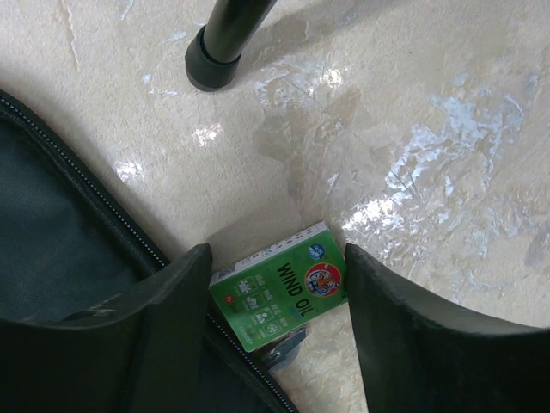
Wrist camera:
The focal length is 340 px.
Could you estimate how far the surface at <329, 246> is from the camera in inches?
5.4
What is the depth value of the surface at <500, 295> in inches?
6.6
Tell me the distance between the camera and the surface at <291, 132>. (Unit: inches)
5.6
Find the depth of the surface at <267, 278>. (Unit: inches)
5.5
